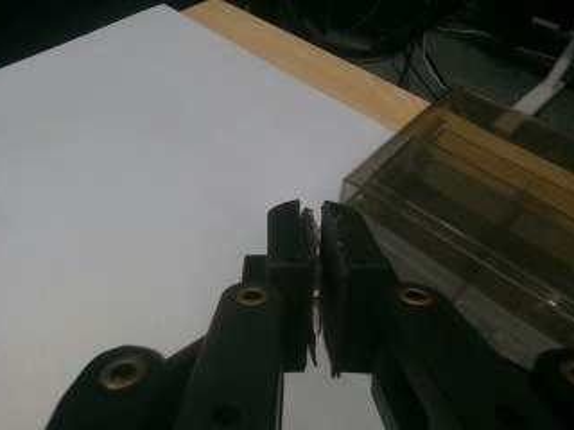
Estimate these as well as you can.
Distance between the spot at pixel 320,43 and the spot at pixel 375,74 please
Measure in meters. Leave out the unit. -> 0.242
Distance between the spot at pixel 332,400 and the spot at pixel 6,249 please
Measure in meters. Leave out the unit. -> 0.278
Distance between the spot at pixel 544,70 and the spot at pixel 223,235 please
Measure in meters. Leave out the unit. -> 1.774
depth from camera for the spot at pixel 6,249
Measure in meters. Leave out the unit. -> 0.305
